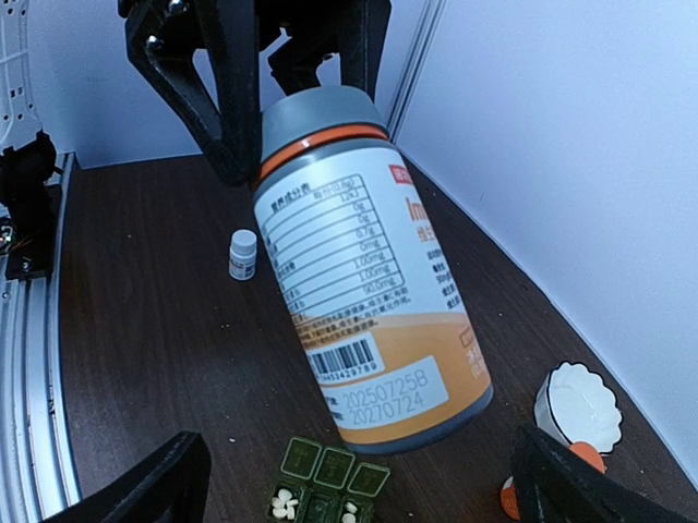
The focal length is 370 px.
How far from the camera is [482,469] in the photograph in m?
0.337

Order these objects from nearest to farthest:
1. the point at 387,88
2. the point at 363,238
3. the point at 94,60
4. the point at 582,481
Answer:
the point at 582,481, the point at 363,238, the point at 94,60, the point at 387,88

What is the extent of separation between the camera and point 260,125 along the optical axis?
0.334ft

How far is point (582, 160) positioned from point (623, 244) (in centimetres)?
15.3

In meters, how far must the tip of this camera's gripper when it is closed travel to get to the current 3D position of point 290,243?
0.062

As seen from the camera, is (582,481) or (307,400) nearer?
(582,481)

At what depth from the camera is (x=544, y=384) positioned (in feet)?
1.338

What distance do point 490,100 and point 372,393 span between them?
70.4cm

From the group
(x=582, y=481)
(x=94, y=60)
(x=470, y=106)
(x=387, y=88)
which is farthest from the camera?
(x=387, y=88)

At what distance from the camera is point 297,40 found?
5.89 inches

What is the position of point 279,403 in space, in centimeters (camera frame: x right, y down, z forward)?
(-7.4, 14.4, 34.3)

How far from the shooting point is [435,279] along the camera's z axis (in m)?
0.095

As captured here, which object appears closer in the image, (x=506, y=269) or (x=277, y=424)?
(x=277, y=424)

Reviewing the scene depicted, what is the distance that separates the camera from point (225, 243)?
18.97 inches

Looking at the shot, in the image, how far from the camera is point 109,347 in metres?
0.325

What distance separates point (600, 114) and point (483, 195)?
0.950ft

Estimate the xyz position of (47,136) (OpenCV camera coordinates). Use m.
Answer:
(-0.374, -0.149, 0.325)

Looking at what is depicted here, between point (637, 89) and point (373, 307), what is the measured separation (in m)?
0.599

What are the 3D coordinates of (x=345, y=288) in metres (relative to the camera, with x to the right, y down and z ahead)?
(-0.002, 0.007, 0.092)

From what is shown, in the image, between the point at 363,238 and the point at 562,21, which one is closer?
the point at 363,238

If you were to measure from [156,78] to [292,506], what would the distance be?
0.315 m

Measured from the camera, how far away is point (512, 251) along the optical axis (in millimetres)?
671

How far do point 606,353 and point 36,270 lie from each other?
0.859 metres

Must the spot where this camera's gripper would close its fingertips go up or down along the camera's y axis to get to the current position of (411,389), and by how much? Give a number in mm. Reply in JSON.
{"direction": "up", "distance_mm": 22}

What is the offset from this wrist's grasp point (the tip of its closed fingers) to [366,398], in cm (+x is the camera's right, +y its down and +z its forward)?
(0.2, -1.8, -0.1)

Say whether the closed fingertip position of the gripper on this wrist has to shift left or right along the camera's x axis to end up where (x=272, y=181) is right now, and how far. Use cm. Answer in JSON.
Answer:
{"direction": "left", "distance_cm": 2.4}

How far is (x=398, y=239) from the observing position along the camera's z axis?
0.309 ft
